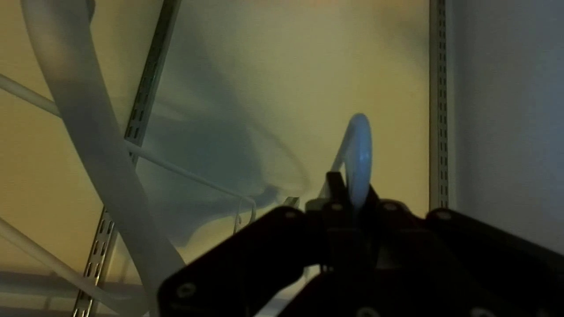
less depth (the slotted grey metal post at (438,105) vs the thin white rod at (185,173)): thin white rod
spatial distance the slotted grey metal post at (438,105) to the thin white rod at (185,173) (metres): 0.562
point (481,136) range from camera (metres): 0.656
